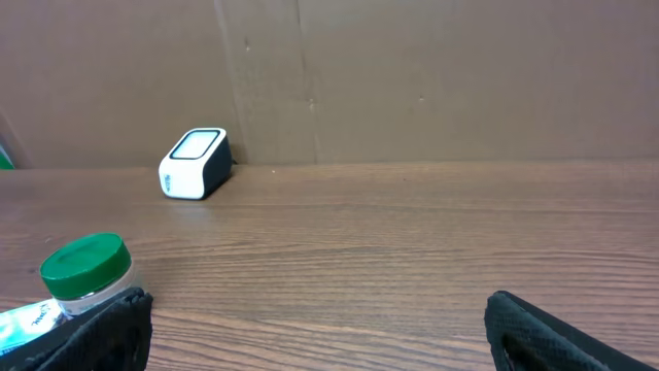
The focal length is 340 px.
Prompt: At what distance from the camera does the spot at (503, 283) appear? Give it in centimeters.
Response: 33.3 centimeters

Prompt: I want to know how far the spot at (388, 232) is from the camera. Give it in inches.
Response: 16.9 inches

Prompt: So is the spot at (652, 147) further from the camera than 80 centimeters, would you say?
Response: No

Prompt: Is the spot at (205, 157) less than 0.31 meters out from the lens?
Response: No

